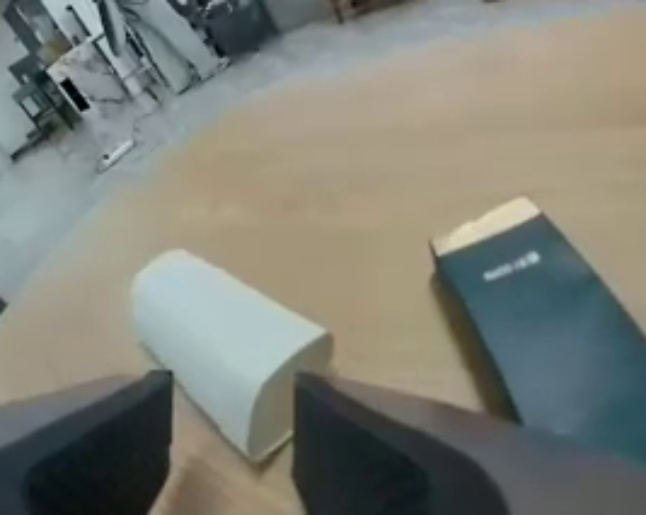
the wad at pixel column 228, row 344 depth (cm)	12
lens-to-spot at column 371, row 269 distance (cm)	16
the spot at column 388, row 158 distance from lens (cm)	21
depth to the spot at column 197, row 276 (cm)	15
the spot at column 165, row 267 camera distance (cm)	15
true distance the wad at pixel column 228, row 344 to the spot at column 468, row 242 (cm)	9
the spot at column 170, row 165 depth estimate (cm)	32
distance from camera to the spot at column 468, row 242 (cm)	13
